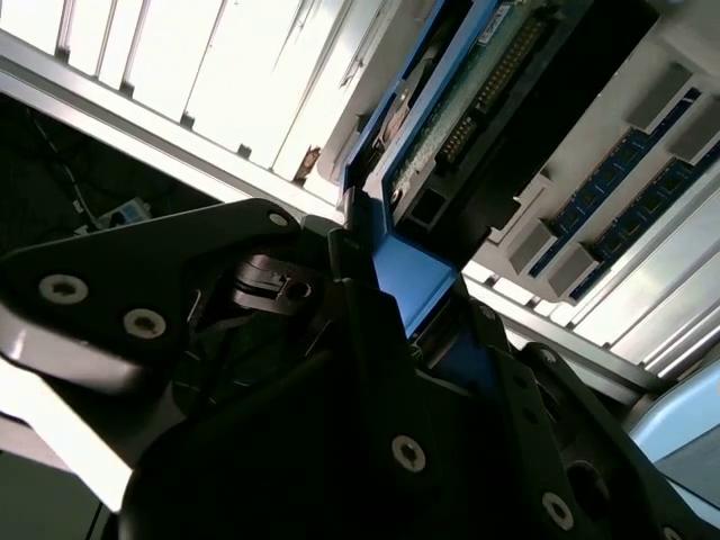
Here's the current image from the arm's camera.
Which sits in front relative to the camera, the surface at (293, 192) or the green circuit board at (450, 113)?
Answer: The green circuit board at (450, 113) is nearer the lens.
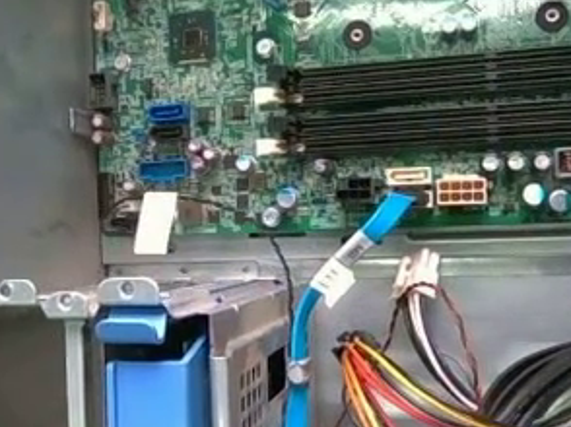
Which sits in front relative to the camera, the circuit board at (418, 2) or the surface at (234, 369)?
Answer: The surface at (234, 369) is nearer the lens.
